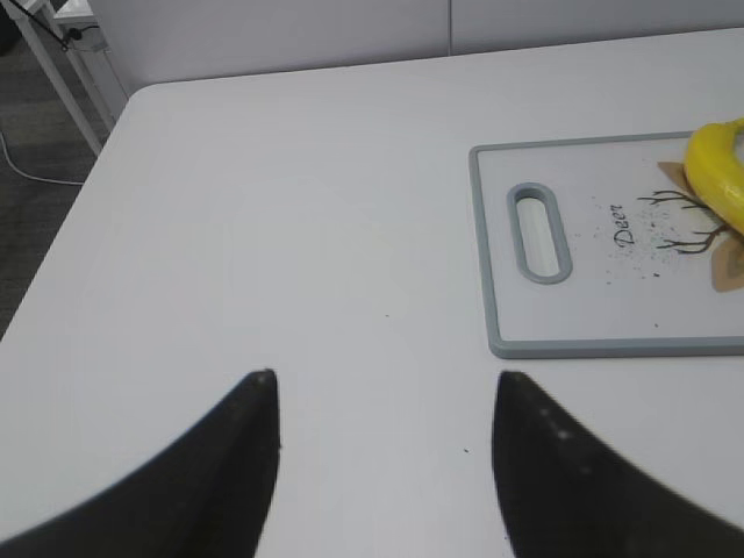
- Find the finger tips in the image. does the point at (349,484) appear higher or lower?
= Lower.
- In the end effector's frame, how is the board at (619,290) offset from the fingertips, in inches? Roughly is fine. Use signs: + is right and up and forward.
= [7, -4, 11]
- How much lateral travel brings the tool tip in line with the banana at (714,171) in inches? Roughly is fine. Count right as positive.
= 10
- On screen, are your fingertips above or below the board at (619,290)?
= Below.
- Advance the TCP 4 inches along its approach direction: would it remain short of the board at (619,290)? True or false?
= True.
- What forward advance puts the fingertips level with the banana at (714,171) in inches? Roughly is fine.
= 13
